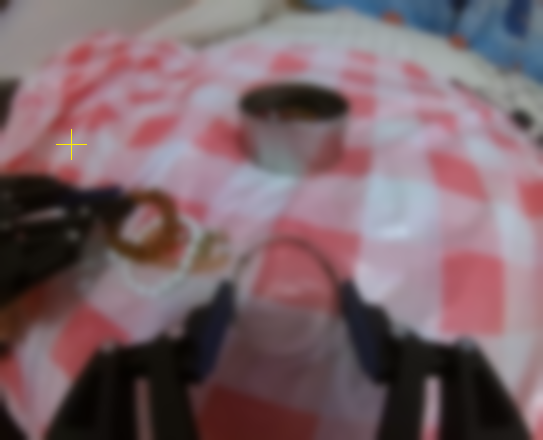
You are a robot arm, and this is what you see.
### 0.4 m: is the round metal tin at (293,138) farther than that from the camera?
No.

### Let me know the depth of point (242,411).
0.089 m.

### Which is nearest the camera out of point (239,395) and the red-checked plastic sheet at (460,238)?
Point (239,395).

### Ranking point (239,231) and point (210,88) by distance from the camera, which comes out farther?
Point (210,88).

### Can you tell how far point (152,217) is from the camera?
0.168 m.

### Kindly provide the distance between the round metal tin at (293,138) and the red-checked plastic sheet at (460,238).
0.141 m.

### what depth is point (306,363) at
0.102 m.

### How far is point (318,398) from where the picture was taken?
0.090 m.

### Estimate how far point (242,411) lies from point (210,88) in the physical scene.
0.322 m.

